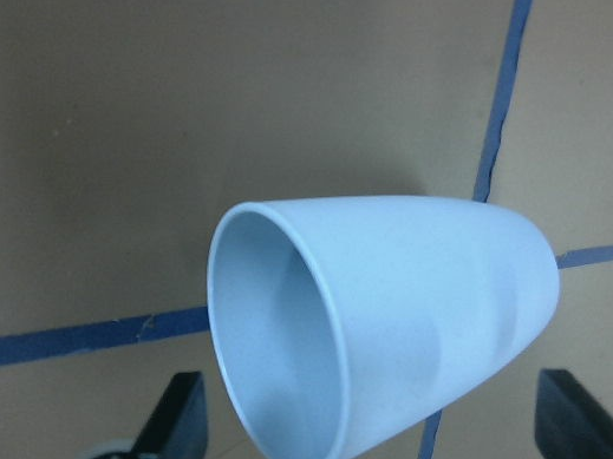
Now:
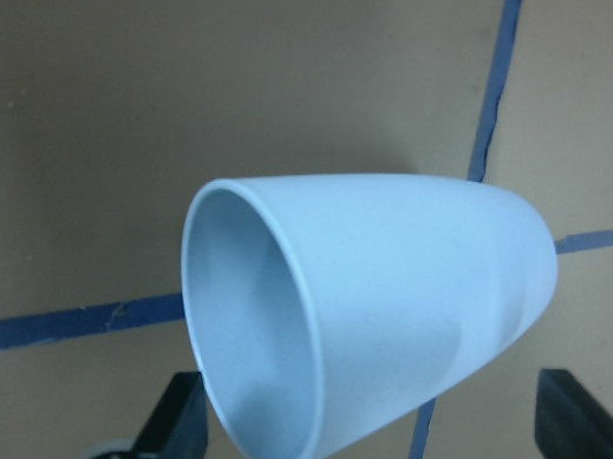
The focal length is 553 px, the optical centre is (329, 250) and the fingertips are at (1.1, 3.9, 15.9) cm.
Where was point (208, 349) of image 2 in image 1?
[231, 359]
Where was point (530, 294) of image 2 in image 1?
[533, 307]
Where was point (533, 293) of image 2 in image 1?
[535, 306]
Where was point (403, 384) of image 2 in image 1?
[419, 392]
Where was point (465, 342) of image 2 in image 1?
[473, 354]
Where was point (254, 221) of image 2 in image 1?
[280, 241]
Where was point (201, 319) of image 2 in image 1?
[225, 331]
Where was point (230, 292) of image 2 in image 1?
[252, 305]
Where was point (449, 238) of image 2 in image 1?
[457, 258]
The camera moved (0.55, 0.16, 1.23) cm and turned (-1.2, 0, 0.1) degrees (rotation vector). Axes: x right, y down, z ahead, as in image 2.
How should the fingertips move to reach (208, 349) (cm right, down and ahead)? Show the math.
In image 1: (231, 359)
Lens distortion: small
With the camera's turn undone = (231, 359) rotated by (1.2, 0, -0.1) degrees = (232, 347)
Shift in x = 232 - 208 = 24 px
Pixels from centre = 232 - 329 = -97 px
Depth = (focal length · move right - pixels from centre · move ahead) / shift = (553 · 0.55 - (-97) · 1.23) / 24 = (304.15 - (-119.31)) / 24 = 423.46 / 24 = 17.6 cm
Right of the camera = (x - centre x) · depth / focal length = (208 - 329) · 17.6 / 553 = -3.9 cm
Down from the camera = (y - centre y) · depth / focal length = (349 - 250) · 17.6 / 553 = 3.2 cm
From the fingertips = (right, down, depth) - fingertips = (-3.9, 3.2, 17.6) - (1.1, 3.9, 15.9) = (-5.0, -0.7, 1.7) cm
Between the fingers? no
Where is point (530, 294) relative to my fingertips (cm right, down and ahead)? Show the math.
In image 1: (533, 307)
Lens distortion: small
With the camera's turn undone = (533, 307) rotated by (1.2, 0, -0.1) degrees = (533, 295)
Shift in x = 533 - 530 = 3 px, too small to triangulate
Estimated depth ≈ 18.1 cm
Right of the camera = (x - centre x) · depth / focal length = (530 - 329) · 18.1 / 553 = 6.6 cm
Down from the camera = (y - centre y) · depth / focal length = (294 - 250) · 18.1 / 553 = 1.4 cm
From the fingertips = (right, down, depth) - fingertips = (6.6, 1.4, 18.1) - (1.1, 3.9, 15.9) = (5.5, -2.5, 2.2) cm
Between the fingers? no
